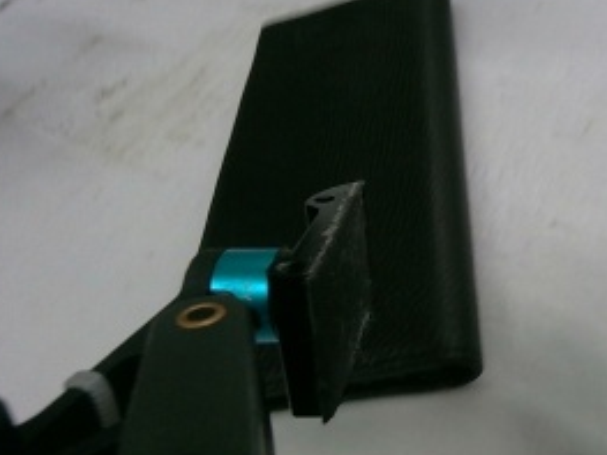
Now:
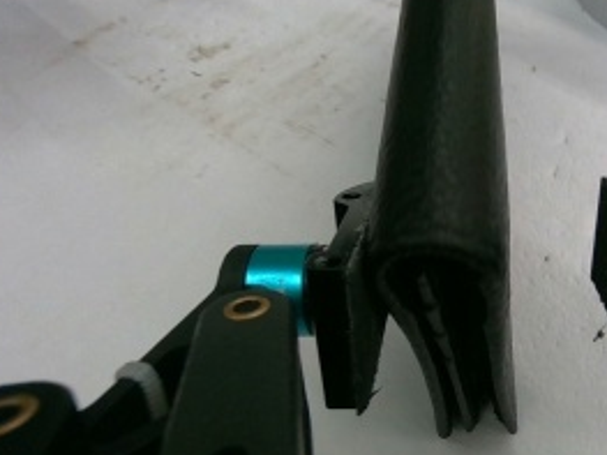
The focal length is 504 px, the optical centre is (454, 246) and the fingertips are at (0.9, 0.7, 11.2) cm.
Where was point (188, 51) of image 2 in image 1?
[93, 96]
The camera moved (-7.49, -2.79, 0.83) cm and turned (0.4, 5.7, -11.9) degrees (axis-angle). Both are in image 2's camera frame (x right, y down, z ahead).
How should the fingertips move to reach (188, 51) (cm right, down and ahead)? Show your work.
Match in image 1: (93, 96)
Lens distortion: small
Corrected for the turn = (93, 96) rotated by (-0.4, -5.7, 11.9) degrees = (55, 6)
Parallax in x = 55 - 188 = -133 px
Pixels from centre = 55 - 454 = -399 px
Depth = (focal length * move right - pixels from centre * move ahead) / parallax = (504 * (-7.49) - (-399) * 0.83) / (-133) = (-3774.96 - (-331.17)) / (-133) = -3443.79 / (-133) = 25.9 cm
Right of the camera ≈ -13.8 cm
Down from the camera ≈ -10.1 cm
Offset = (right, down, depth) - fingertips = (-13.8, -10.1, 25.9) - (0.9, 0.7, 11.2) = (-14.7, -10.8, 14.7) cm
Would the fingertips close on that exact spot? no
